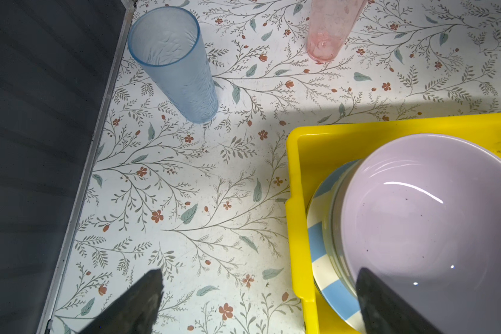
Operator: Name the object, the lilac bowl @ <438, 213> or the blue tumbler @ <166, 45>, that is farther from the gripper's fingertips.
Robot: the blue tumbler
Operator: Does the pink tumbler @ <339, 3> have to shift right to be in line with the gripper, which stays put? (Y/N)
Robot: N
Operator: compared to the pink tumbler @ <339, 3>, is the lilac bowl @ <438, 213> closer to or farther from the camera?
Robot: closer
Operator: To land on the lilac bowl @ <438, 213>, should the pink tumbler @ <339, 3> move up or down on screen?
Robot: down
